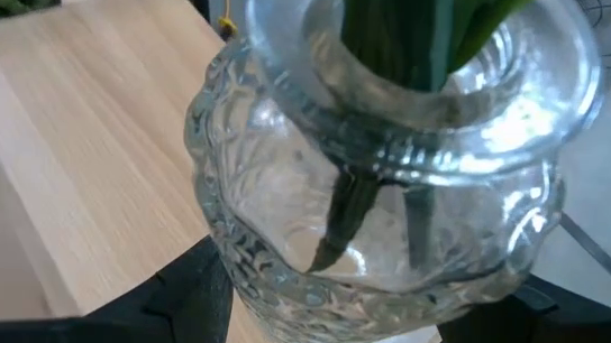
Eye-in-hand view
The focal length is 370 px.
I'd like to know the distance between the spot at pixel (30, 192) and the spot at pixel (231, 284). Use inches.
8.5in
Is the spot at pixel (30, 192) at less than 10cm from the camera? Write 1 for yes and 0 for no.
0
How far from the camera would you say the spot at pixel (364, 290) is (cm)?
6.4cm
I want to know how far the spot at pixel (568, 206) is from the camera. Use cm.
164.3cm
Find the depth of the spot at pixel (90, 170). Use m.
0.247m
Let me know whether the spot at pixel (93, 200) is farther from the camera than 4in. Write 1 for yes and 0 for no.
1
